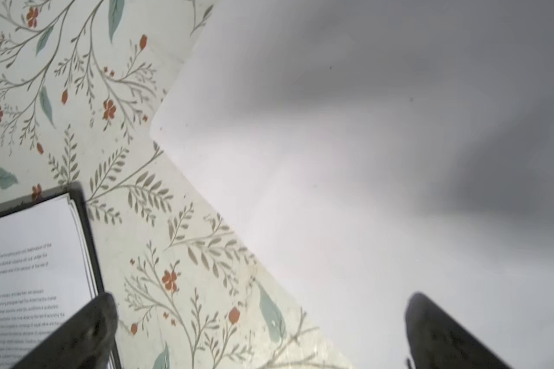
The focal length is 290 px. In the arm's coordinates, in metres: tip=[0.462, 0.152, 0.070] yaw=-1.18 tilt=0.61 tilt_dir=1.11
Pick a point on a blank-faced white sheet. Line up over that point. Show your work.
Blank-faced white sheet: pixel (423, 94)
Spot straight below the gripper: (307, 249)
Offset right in the image ≈ 0.050 m
Offset up in the image ≈ 0.070 m
Image right, in the arm's axes = (cos(yaw), sin(yaw)) = (cos(-1.18), sin(-1.18)) = (0.381, -0.925)
Image up, in the arm's axes = (-sin(yaw), cos(yaw)) = (0.925, 0.381)
Move = offset right × image right + offset up × image up = 0.050 × (0.381, -0.925) + 0.070 × (0.925, 0.381) = (0.084, -0.020) m
Target = tip + move = (0.462, 0.152) + (0.084, -0.020) = (0.546, 0.132) m
Length of the move = √(0.084² + (-0.020)²) = 0.086 m
Lined up to begin with (within 0.02 m)? 0.086 ≥ 0.02, so no
